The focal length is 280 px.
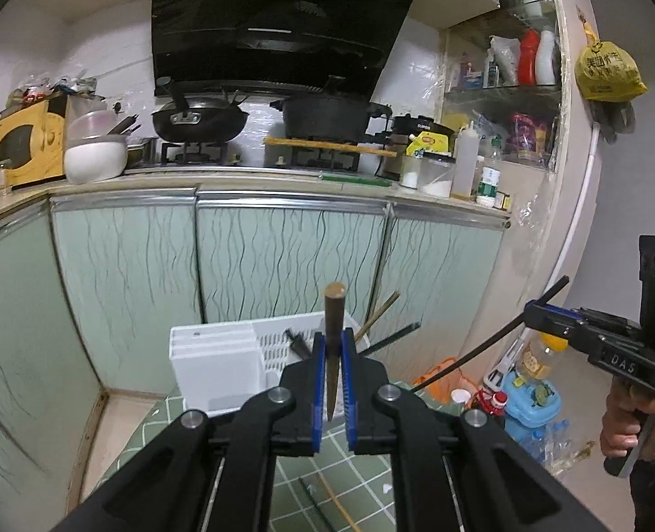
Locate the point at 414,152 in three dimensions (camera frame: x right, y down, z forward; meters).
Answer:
(0.290, -0.386, 0.856)

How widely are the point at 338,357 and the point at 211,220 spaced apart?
1.803 feet

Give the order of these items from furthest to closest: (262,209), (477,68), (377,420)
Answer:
(477,68), (262,209), (377,420)

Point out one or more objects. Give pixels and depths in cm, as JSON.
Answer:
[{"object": "white utensil holder", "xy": [222, 362], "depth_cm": 27.9}, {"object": "brown chopstick", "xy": [332, 317], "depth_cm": 9.9}]

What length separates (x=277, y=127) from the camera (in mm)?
1026

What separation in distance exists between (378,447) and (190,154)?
37.11 inches

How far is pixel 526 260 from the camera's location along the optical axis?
0.68m

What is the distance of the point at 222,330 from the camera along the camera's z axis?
0.32m

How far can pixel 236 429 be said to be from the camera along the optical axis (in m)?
0.06

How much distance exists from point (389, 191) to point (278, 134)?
2.100ft

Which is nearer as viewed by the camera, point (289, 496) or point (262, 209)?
point (289, 496)

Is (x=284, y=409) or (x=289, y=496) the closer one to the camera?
(x=284, y=409)

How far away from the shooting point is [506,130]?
0.78m

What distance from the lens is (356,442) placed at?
2.43 inches

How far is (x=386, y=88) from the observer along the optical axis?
3.398 feet

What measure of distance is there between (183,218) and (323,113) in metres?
0.50

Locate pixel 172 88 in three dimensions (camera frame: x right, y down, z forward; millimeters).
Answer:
(-337, -390, 446)

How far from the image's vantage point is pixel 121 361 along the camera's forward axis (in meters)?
0.66
